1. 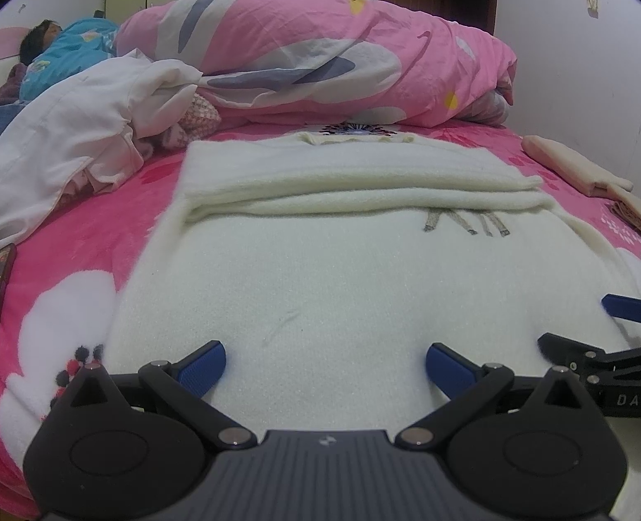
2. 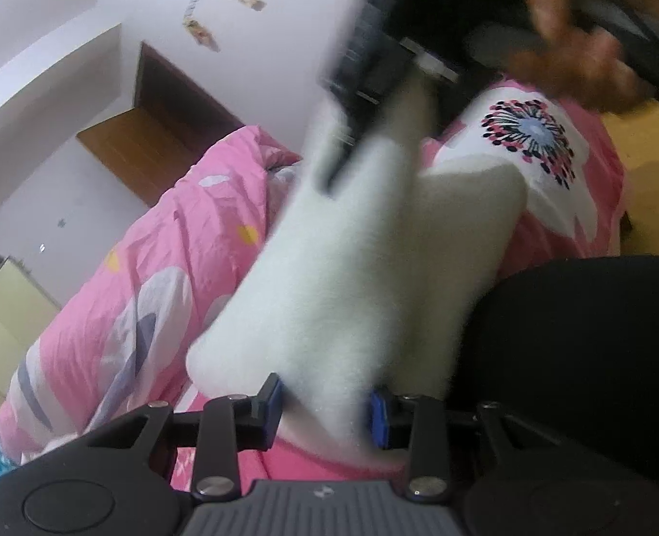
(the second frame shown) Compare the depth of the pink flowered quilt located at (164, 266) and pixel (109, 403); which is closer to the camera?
pixel (109, 403)
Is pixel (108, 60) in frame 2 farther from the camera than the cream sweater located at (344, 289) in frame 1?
Yep
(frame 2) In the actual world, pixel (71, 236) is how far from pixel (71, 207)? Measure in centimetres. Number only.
24.1
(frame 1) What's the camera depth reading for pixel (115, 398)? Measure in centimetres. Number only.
6.5
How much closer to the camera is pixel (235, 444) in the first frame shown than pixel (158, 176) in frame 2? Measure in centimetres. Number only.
235.6
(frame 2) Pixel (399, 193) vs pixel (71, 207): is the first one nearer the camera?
Yep
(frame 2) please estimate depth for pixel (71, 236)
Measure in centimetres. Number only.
224.5
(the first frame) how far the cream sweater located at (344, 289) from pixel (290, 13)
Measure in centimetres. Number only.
49.9
